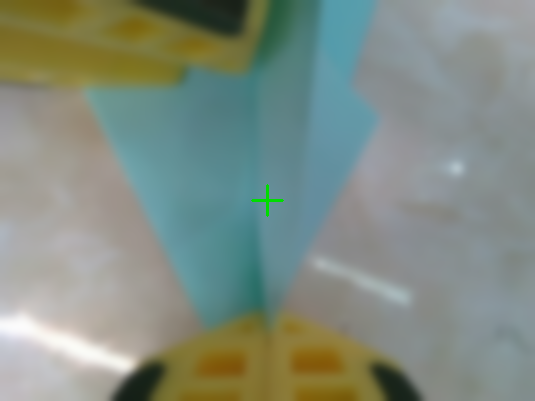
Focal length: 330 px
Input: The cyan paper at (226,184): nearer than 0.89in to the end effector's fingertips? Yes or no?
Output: No
